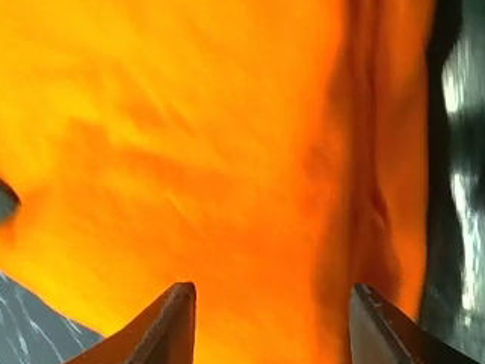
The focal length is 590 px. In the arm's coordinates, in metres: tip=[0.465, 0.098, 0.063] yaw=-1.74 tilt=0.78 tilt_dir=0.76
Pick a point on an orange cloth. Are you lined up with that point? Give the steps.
Orange cloth: pixel (172, 35)
Where the gripper would land if lowered straight down: (335, 250)
Offset right in the image ≈ -0.065 m
Offset up in the image ≈ 0.054 m
Image right, in the arm's axes = (cos(yaw), sin(yaw)) = (cos(-1.74), sin(-1.74)) = (-0.168, -0.986)
Image up, in the arm's axes = (-sin(yaw), cos(yaw)) = (0.986, -0.168)
Move = offset right × image right + offset up × image up = -0.065 × (-0.168, -0.986) + 0.054 × (0.986, -0.168) = (0.064, 0.055) m
Target = tip + move = (0.465, 0.098) + (0.064, 0.055) = (0.529, 0.153) m
Distance to move = √(0.064² + 0.055²) = 0.084 m
Lined up (within 0.02 m)? 0.084 ≥ 0.02, so no
